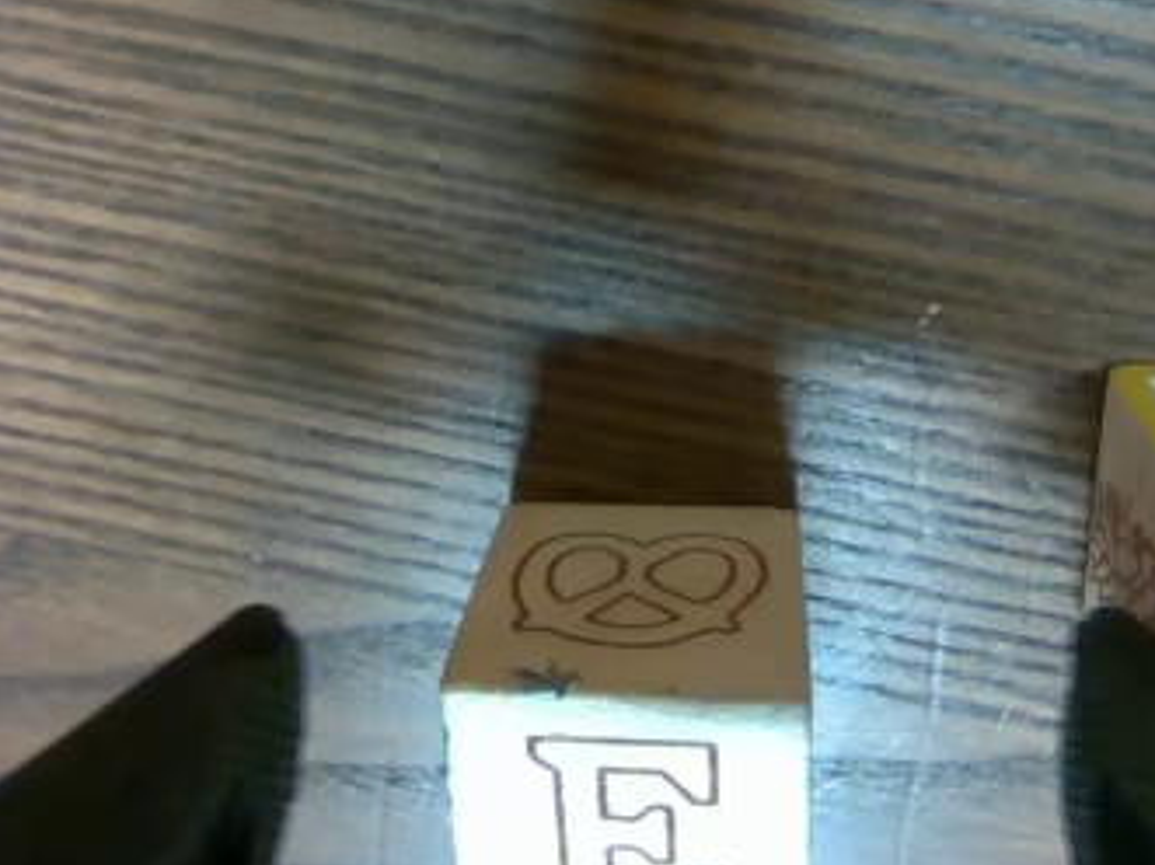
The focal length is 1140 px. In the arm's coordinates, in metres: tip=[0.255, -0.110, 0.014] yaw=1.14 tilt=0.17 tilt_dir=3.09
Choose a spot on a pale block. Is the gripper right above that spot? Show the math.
Pale block: pixel (629, 667)
Spot straight below the gripper: (656, 674)
Offset right in the image ≈ -0.002 m
Offset up in the image ≈ 0.002 m
Image right, in the arm's axes = (cos(yaw), sin(yaw)) = (cos(1.14), sin(1.14)) = (0.418, 0.909)
Image up, in the arm's axes = (-sin(yaw), cos(yaw)) = (-0.909, 0.418)
Move = offset right · image right + offset up · image up = -0.002 · (0.418, 0.909) + 0.002 · (-0.909, 0.418) = (-0.003, -0.001) m
Target = tip + move = (0.255, -0.110) + (-0.003, -0.001) = (0.252, -0.111) m
Distance to move = √((-0.003)² + (-0.001)²) = 0.003 m
Lined up (within 0.02 m)? 0.003 < 0.02, so yes
